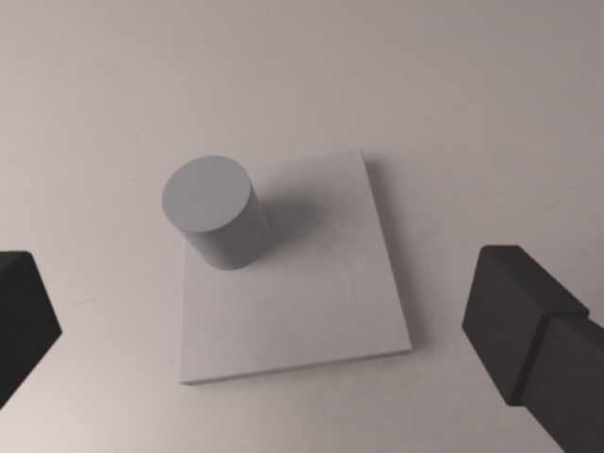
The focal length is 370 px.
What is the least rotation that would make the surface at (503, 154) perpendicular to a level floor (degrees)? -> 90 degrees
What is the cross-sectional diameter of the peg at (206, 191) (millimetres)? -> 34 millimetres
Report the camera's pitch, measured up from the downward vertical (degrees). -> 28 degrees
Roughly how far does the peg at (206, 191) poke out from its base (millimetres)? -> 38 millimetres
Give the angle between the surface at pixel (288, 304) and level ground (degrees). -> 0 degrees
